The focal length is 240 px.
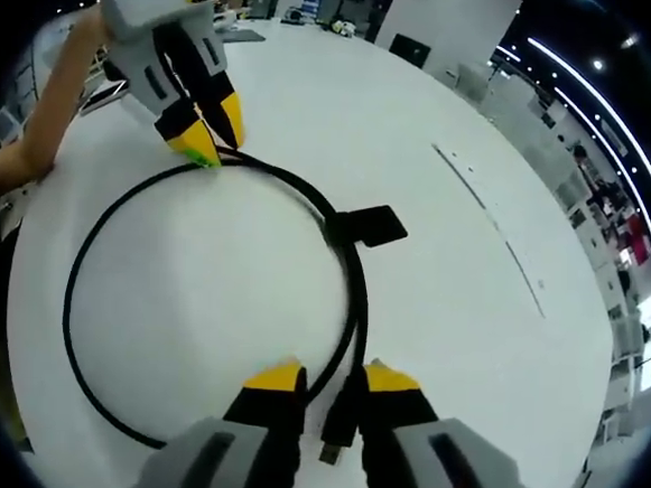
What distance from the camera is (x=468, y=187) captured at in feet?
0.92

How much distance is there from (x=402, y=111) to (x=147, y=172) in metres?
0.40

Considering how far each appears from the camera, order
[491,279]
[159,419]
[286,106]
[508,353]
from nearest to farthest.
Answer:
[159,419]
[508,353]
[491,279]
[286,106]

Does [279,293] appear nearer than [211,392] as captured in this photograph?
No

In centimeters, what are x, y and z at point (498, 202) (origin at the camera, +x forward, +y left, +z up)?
(29.1, -26.7, 6.8)

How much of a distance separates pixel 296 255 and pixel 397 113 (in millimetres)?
331

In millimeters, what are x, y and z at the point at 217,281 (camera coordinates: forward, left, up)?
(136, 68, -23)

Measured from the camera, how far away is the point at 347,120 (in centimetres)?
28.3

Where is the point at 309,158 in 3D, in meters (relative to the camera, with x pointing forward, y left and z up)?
(0.218, 0.015, 0.083)

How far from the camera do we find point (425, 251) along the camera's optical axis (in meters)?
0.19

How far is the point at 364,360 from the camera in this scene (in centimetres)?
13.2

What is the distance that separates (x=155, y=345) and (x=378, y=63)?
2.844 feet

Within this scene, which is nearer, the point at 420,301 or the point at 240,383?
the point at 240,383

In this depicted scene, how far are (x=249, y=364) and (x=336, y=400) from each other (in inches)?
2.13

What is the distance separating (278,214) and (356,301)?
0.281 feet

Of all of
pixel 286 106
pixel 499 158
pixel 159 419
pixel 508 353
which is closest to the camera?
pixel 159 419

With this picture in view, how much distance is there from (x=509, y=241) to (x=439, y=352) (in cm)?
20.8

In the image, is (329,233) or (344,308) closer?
(344,308)

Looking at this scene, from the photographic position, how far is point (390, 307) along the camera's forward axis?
0.514ft

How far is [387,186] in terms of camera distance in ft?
0.74

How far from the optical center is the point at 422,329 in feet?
0.50

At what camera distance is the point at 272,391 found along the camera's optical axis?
0.08 metres

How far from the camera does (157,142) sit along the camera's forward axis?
186mm
